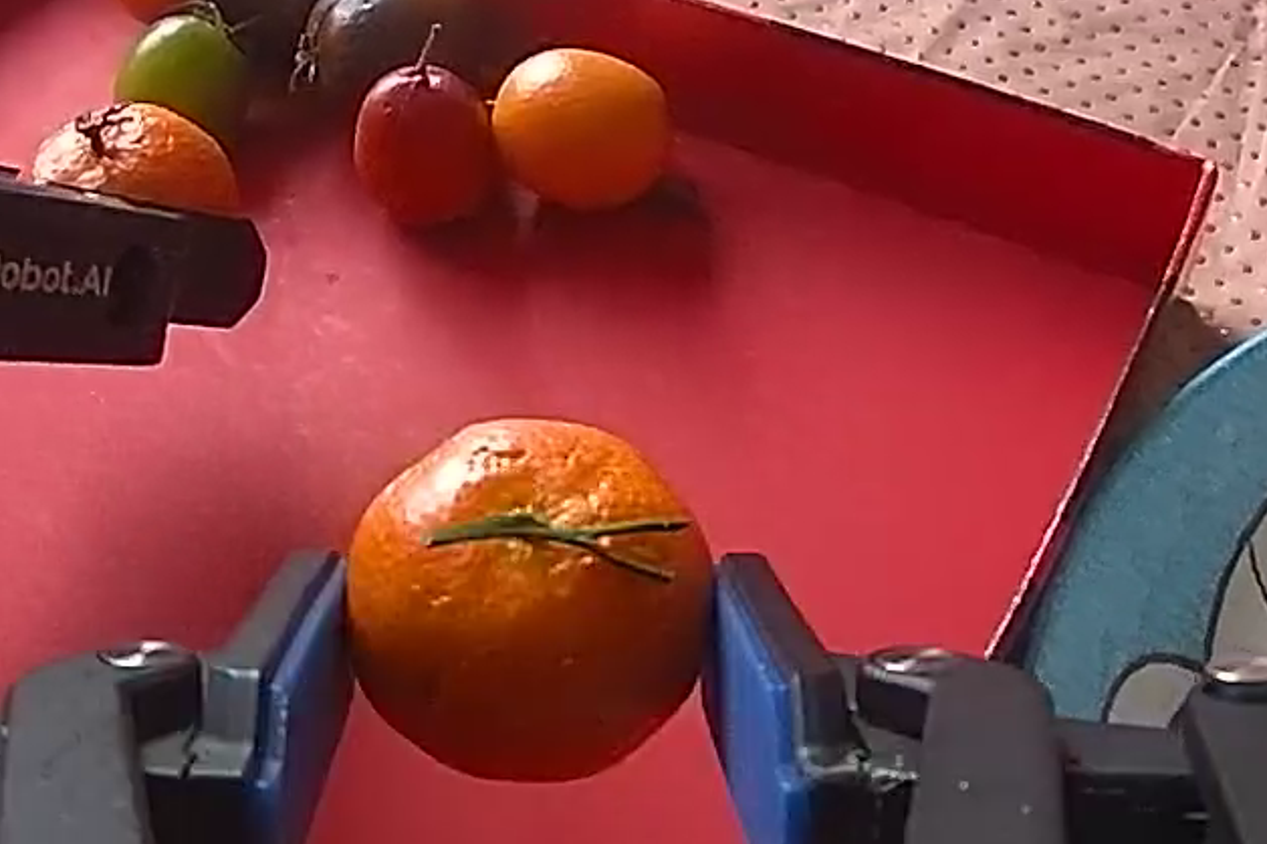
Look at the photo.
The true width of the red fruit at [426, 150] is 29 millimetres.
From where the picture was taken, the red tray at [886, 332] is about 280 millimetres away.
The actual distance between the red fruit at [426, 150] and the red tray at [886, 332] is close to 98 millimetres.
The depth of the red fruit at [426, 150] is 304 millimetres.
